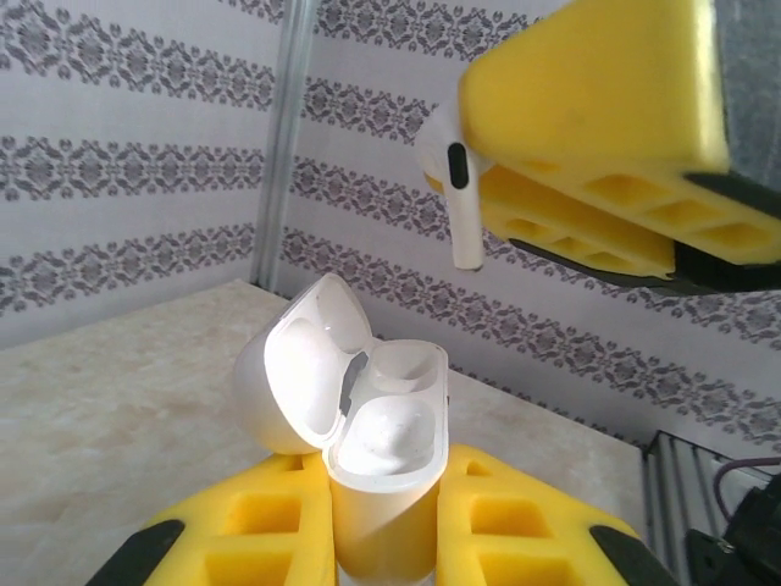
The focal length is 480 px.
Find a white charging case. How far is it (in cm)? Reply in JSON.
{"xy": [381, 430], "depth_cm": 8.3}
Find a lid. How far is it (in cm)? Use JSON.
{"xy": [291, 366], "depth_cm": 7.9}
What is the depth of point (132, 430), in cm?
47.5
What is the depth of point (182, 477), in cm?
43.4
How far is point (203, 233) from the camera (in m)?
0.792
